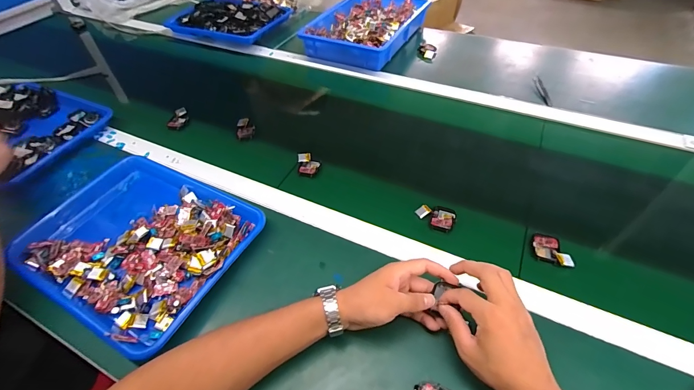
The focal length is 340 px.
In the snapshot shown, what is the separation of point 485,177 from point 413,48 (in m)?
0.522

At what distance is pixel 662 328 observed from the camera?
0.433m

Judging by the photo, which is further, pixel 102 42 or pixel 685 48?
pixel 685 48

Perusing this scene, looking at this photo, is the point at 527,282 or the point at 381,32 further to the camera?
the point at 381,32

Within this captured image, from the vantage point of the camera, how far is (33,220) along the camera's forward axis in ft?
1.747

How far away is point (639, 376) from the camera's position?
383mm

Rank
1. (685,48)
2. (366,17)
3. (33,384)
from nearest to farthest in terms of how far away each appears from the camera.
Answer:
(33,384) → (366,17) → (685,48)

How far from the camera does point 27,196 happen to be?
23.28 inches

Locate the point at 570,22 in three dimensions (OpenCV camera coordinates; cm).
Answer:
(150.0, -115.9, 225.9)

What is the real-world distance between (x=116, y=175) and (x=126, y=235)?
154 millimetres

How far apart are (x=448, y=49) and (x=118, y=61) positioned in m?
1.870

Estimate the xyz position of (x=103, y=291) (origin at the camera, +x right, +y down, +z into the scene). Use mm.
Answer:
(-335, 134, 469)

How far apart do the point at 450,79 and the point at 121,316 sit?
88.91 inches

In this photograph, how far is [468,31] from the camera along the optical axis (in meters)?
2.237

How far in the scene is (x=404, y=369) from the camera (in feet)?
1.296

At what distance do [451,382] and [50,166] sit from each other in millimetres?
764

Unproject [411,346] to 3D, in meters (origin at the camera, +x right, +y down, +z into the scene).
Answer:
(0.079, 0.185, 0.411)

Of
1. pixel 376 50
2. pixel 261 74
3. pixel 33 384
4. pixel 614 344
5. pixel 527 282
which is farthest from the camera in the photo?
pixel 261 74

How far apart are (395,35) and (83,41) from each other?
111.5cm

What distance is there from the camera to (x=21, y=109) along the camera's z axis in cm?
75.5

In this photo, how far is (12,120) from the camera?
75.0 cm

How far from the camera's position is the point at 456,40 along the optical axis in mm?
2225

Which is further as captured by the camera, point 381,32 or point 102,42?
point 102,42
